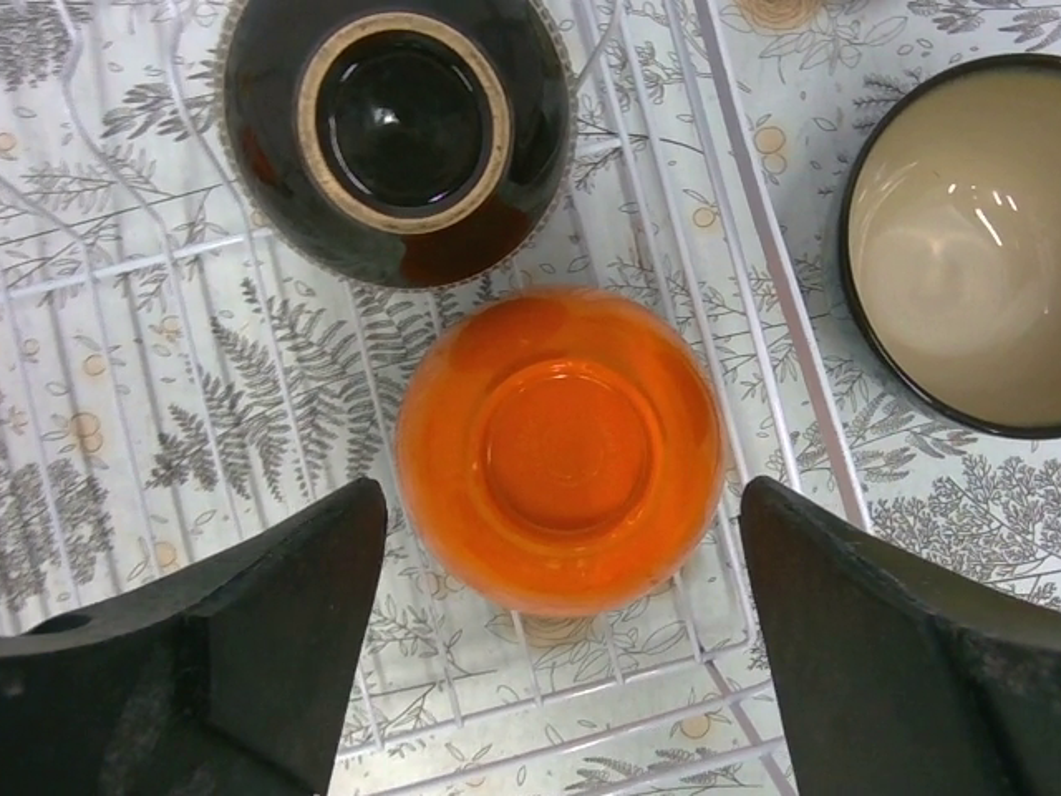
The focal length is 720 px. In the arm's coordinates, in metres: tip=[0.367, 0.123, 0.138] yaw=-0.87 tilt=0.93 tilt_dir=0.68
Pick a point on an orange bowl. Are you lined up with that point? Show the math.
Orange bowl: pixel (561, 443)
Going straight down, the gripper lands at: (559, 481)
Error right in the image ≈ 0.001 m
Error up in the image ≈ 0.010 m
Image right, in the arm's axes = (cos(yaw), sin(yaw)) = (cos(-0.87), sin(-0.87)) = (0.645, -0.764)
Image up, in the arm's axes = (-sin(yaw), cos(yaw)) = (0.764, 0.645)
Move = error right · image right + error up · image up = 0.001 · (0.645, -0.764) + 0.010 · (0.764, 0.645) = (0.008, 0.006) m
Target = tip + move = (0.367, 0.123) + (0.008, 0.006) = (0.375, 0.129) m
Distance to move = √(0.008² + 0.006²) = 0.010 m
Lined up (within 0.02 m)? 0.010 < 0.02, so yes
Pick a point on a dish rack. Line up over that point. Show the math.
Dish rack: pixel (131, 382)
Going straight down, the gripper lands at: (559, 481)
Error right in the image ≈ -0.168 m
Error up in the image ≈ 0.036 m
Image right, in the arm's axes = (cos(yaw), sin(yaw)) = (cos(-0.87), sin(-0.87)) = (0.645, -0.764)
Image up, in the arm's axes = (-sin(yaw), cos(yaw)) = (0.764, 0.645)
Move = error right · image right + error up · image up = -0.168 · (0.645, -0.764) + 0.036 · (0.764, 0.645) = (-0.081, 0.152) m
Target = tip + move = (0.367, 0.123) + (-0.081, 0.152) = (0.286, 0.275) m
Distance to move = √((-0.081)² + 0.152²) = 0.172 m
Already lined up (within 0.02 m)? 0.172 ≥ 0.02, so no
